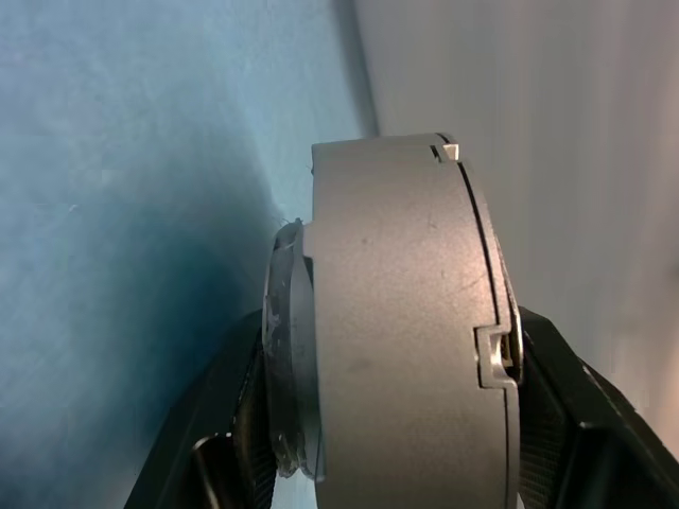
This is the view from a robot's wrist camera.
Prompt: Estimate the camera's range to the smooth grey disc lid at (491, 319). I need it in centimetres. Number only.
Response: 6.8

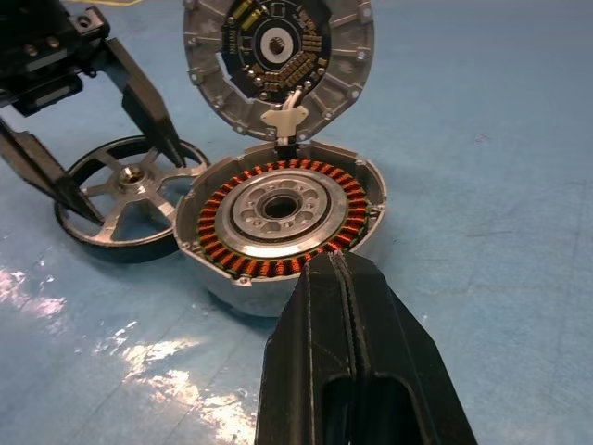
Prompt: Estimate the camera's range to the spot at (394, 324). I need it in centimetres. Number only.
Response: 7.0

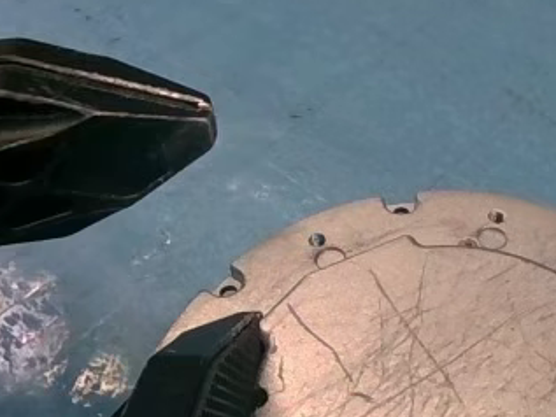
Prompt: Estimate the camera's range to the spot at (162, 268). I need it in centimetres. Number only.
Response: 17.5

